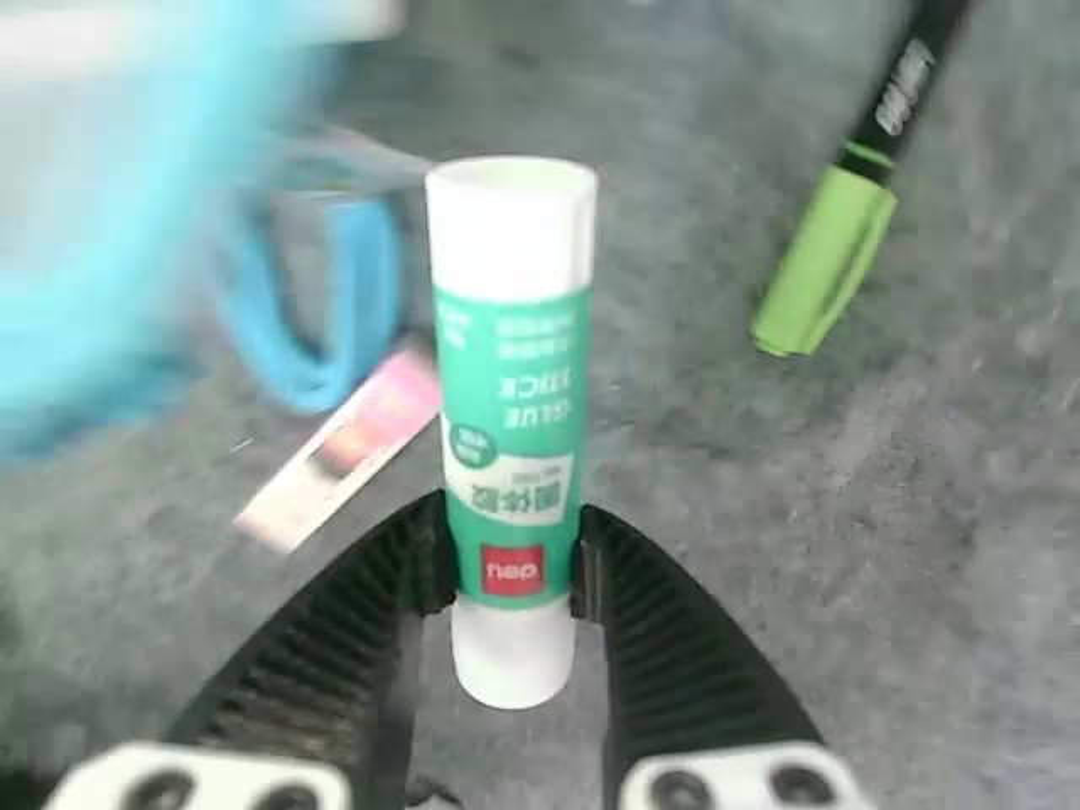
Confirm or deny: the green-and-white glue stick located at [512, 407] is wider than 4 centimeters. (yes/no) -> No.
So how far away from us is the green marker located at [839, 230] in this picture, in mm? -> 161 millimeters.
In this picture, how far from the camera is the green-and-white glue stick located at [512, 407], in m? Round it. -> 0.10 meters.
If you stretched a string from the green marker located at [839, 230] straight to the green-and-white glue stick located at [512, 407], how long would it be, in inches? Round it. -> 4 inches.
